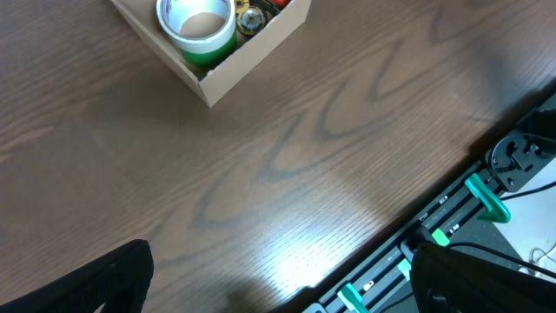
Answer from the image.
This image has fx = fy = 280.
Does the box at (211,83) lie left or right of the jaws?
Hmm, left.
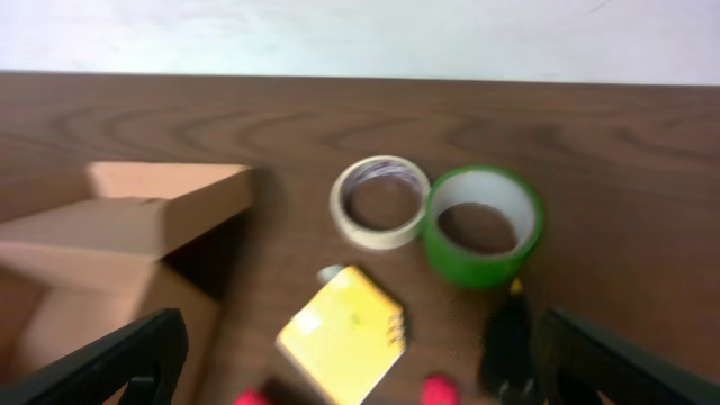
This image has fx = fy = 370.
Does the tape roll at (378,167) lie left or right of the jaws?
Hmm, right.
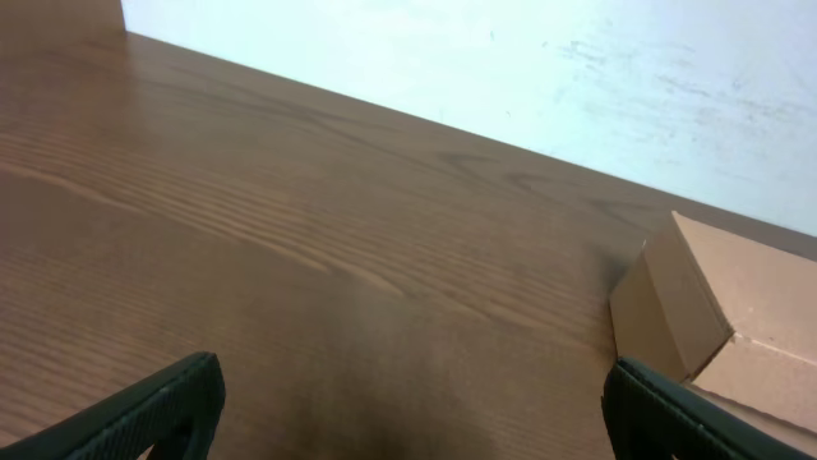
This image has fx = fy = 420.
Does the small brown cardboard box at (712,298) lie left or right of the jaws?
Hmm, right.
